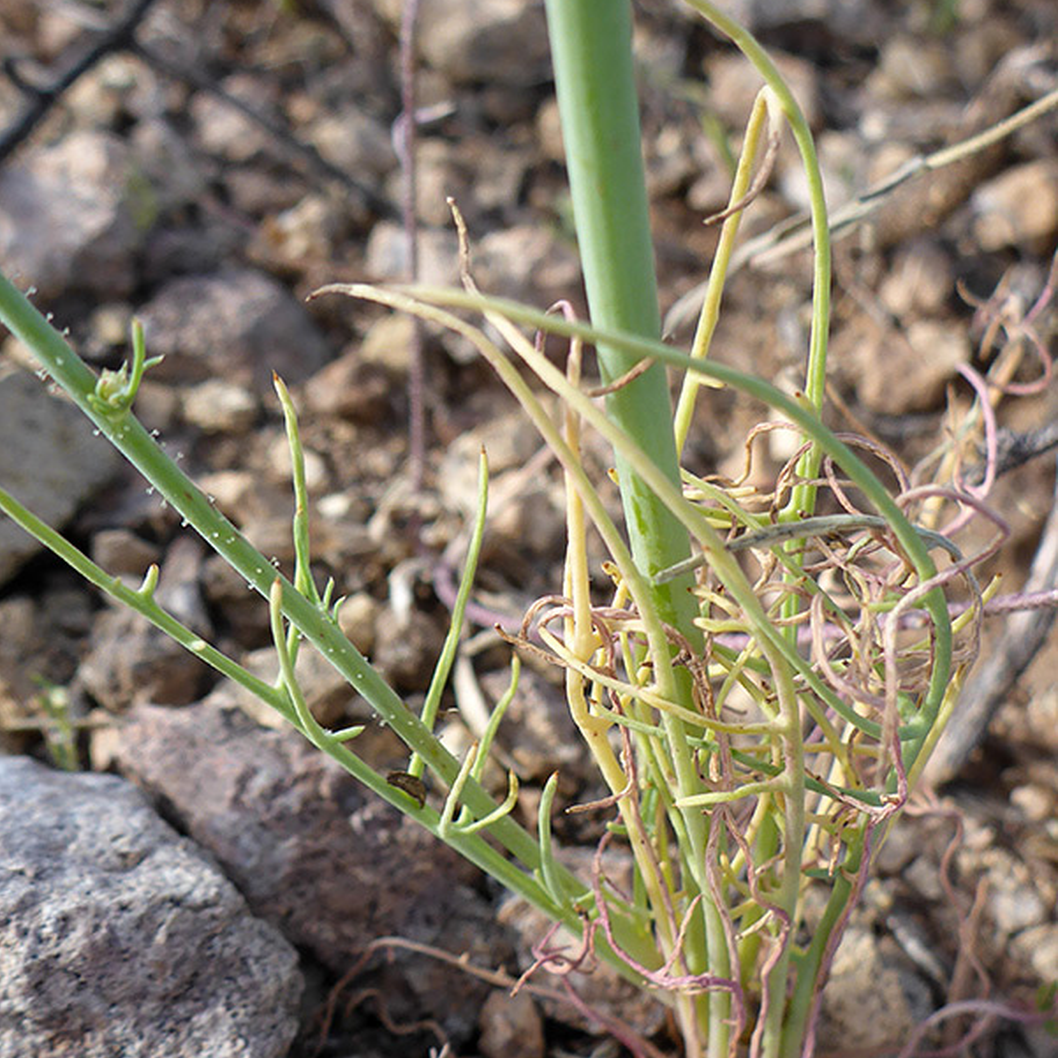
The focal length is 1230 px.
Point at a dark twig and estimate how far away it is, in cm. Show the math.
Pixel: (273, 129)
Edges: (136, 41), (400, 217)
Size in the image = √((400 − 136)² + (217 − 41)²) = 317 px
Actual size ≈ 5.2 cm
Distance = focal length × actual size ÷ size in the image = 1230 × 5.2 ÷ 317 = 20.2 cm
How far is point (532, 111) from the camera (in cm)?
22.1
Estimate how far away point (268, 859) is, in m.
0.124
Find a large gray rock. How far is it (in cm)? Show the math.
Pixel: (331, 882)
Edges: (134, 710), (483, 991)
Size in the image = √((483 − 134)² + (991 − 710)²) = 448 px
Actual size ≈ 4.6 cm
Distance = focal length × actual size ÷ size in the image = 1230 × 4.6 ÷ 448 = 12.6 cm
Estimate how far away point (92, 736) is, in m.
0.142
